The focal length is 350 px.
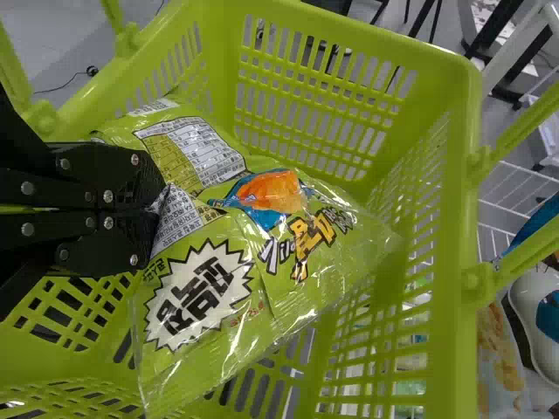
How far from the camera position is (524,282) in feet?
1.130

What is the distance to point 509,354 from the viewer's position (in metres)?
0.336

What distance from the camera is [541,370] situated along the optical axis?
309 mm

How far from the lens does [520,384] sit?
32.0 centimetres

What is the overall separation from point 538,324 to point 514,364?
46 mm

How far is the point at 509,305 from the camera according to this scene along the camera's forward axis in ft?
1.145

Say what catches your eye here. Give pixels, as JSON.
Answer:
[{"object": "green snack bag", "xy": [305, 240]}]

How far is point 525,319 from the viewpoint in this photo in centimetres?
33.1

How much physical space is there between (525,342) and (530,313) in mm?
28

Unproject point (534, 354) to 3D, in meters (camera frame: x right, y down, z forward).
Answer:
(0.233, 0.137, 0.316)

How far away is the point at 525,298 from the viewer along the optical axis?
1.108 feet

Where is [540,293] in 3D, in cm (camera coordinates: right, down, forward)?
(24.8, 8.4, 32.9)

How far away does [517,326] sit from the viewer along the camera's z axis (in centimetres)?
33.6
